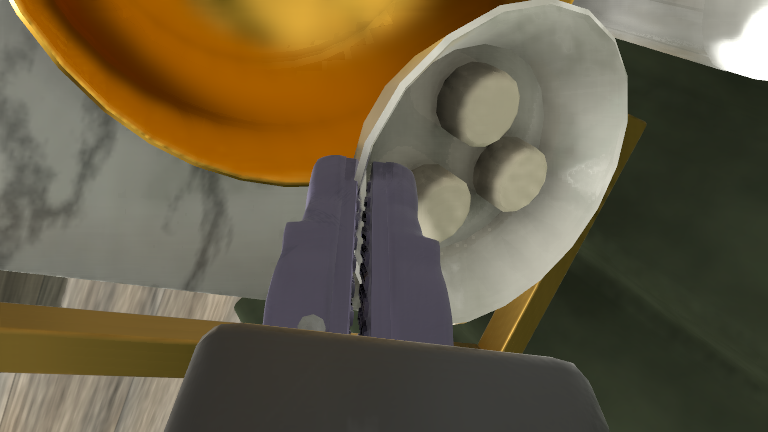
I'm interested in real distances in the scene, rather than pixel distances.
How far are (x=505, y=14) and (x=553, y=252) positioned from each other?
9.0 centimetres

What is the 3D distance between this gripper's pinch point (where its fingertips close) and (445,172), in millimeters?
28

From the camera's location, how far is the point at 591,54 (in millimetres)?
182

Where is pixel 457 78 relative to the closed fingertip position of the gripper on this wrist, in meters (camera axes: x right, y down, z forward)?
(0.026, -0.030, 0.004)

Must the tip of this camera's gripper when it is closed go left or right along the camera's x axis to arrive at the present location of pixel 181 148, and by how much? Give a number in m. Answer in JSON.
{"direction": "left", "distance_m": 0.052}

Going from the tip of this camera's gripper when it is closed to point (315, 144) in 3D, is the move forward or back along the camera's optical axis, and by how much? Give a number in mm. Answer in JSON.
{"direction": "forward", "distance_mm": 58}

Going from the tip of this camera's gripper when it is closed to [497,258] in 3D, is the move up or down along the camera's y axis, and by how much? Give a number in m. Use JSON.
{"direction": "down", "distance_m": 0.021}

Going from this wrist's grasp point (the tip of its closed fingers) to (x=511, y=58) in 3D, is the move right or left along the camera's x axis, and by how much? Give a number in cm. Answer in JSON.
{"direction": "right", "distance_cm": 4.3}

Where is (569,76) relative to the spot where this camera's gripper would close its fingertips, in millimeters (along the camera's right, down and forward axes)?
(61, -34, 23)

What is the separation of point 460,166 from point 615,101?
0.165 feet

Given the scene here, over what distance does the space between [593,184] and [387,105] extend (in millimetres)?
93

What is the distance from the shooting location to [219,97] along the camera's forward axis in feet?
0.741

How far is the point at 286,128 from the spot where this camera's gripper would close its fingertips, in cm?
7.4

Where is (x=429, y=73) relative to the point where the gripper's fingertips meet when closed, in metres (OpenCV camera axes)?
(0.018, -0.031, 0.005)

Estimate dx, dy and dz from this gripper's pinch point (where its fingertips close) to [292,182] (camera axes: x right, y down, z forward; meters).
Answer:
(-0.023, -0.003, 0.034)

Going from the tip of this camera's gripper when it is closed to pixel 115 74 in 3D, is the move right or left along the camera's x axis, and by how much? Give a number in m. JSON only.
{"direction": "left", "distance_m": 0.073}

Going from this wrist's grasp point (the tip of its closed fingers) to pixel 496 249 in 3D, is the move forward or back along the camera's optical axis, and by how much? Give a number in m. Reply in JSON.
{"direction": "forward", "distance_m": 0.046}

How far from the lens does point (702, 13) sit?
20.8 cm

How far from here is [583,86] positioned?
0.635ft

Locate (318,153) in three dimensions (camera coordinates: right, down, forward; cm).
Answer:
(-2.3, -2.2, 22.1)
